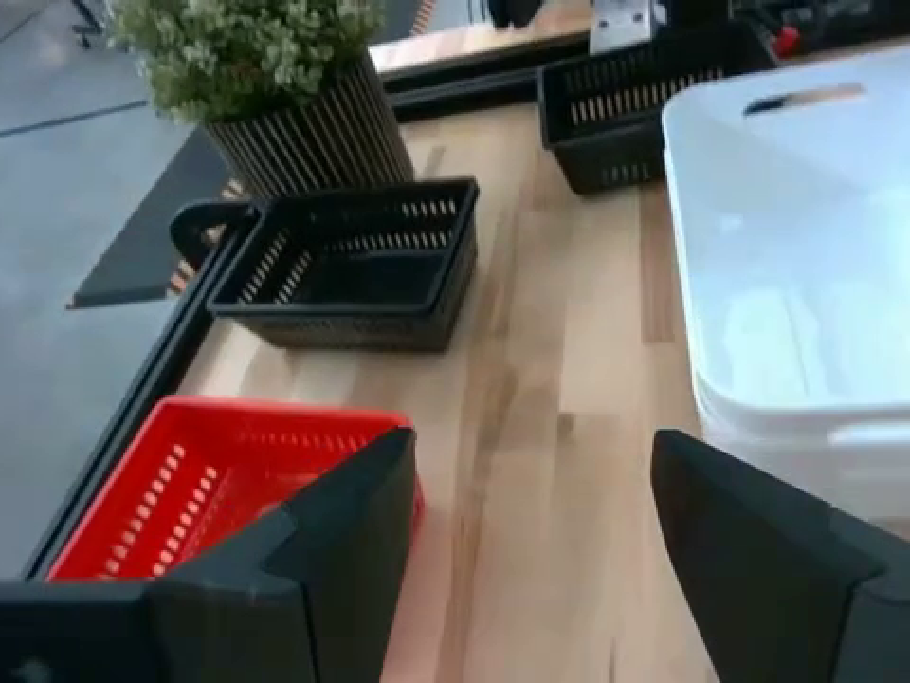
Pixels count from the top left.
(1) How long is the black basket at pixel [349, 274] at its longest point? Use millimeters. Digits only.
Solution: 163
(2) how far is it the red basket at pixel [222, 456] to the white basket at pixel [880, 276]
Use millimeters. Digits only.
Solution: 365
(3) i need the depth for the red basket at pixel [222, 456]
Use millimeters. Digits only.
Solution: 350
